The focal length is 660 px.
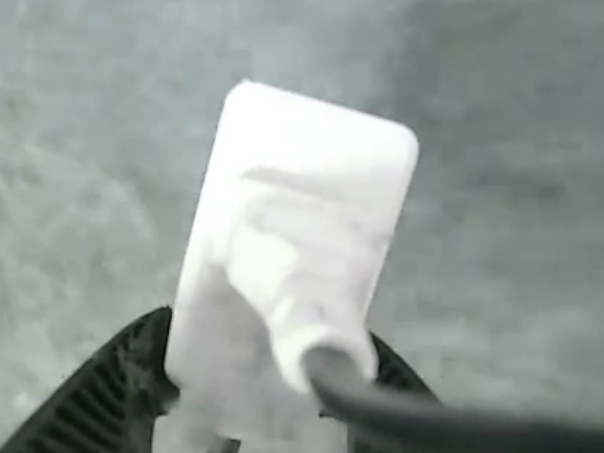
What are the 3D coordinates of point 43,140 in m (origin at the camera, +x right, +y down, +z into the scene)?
(-0.075, -0.025, 0.192)

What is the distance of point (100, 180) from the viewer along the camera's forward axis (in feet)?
0.636

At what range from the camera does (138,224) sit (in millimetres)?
196

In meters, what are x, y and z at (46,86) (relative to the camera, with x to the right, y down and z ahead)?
(-0.073, -0.040, 0.188)

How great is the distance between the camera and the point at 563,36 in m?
0.176

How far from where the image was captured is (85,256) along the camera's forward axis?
19.9 cm

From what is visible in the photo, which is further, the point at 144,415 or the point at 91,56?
the point at 91,56

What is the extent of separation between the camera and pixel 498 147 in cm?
18.4

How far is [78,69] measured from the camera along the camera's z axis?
0.187m

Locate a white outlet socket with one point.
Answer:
(309, 141)

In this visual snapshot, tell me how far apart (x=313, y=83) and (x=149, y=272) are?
0.074 m

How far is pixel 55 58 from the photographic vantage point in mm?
186

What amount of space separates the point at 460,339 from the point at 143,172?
10.5cm

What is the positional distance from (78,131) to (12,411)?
9.2cm

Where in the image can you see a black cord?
[512,449]

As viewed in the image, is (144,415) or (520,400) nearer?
(144,415)

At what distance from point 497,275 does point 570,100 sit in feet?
0.169

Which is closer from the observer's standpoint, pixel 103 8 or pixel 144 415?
pixel 144 415

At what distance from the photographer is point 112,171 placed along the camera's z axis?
7.60 inches
